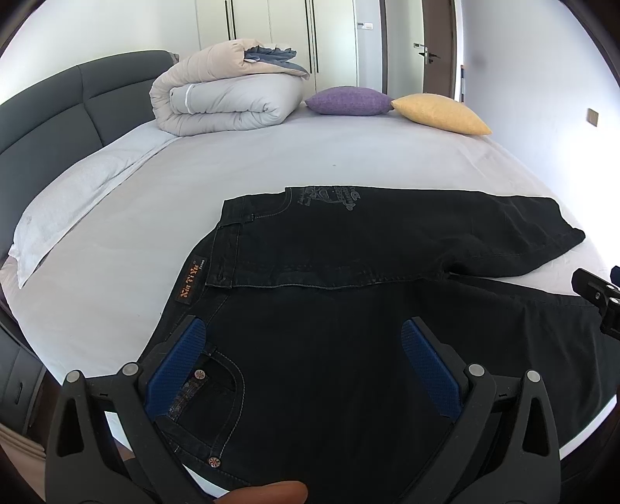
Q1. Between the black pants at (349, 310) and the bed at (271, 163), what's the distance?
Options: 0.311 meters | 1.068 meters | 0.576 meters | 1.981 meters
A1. 0.576 meters

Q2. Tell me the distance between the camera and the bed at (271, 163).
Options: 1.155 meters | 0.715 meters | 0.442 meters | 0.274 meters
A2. 0.715 meters

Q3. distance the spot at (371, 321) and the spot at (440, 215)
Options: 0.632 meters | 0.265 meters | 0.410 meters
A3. 0.265 meters

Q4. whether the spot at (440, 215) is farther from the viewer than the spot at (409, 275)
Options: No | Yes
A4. Yes

